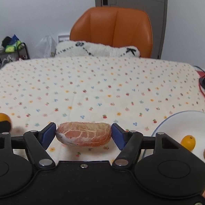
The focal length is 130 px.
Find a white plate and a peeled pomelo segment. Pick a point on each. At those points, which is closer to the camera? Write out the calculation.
White plate: pixel (184, 118), depth ≈ 15.1 cm
Peeled pomelo segment: pixel (84, 134), depth ≈ 12.4 cm
Depths: 12.4 < 15.1
Closer: peeled pomelo segment
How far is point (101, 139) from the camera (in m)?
0.124
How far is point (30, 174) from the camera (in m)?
0.045
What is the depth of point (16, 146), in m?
0.078
